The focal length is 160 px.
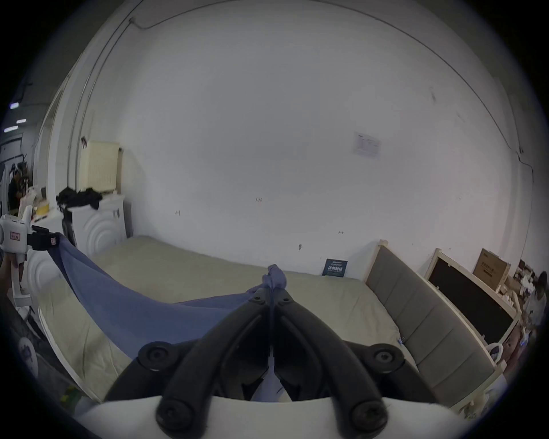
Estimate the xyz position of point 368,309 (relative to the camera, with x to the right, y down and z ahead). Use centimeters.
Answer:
(55.1, 52.7, 76.3)

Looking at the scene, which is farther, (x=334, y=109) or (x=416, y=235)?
(x=416, y=235)

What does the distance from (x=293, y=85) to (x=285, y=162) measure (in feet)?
1.875

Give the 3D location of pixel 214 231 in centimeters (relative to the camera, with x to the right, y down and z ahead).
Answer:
(-44.5, 8.8, 115.5)

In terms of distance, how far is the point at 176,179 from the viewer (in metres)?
1.082

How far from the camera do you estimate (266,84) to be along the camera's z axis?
873 mm

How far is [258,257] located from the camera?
1182mm

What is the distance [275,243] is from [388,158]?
3.427ft

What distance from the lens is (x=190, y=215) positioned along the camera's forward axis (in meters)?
1.140

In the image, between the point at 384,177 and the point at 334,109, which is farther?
the point at 384,177

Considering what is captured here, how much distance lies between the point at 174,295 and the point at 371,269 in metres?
1.293

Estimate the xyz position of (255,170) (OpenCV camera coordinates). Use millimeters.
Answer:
(-127, -325, 1036)

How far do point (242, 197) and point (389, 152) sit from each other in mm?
1115

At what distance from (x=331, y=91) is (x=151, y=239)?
181.7 centimetres

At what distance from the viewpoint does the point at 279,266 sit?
1.189 metres

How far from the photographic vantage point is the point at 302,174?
3.353 ft

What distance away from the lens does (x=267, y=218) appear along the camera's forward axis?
1.108 metres

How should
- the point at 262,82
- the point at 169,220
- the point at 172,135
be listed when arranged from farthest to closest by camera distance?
the point at 169,220
the point at 172,135
the point at 262,82

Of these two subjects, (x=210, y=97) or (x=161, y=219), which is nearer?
(x=210, y=97)

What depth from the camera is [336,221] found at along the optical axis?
1.084 meters

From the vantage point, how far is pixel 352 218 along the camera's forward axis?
107.1 cm

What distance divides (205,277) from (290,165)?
2.899 ft

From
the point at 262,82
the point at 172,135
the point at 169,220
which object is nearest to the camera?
the point at 262,82
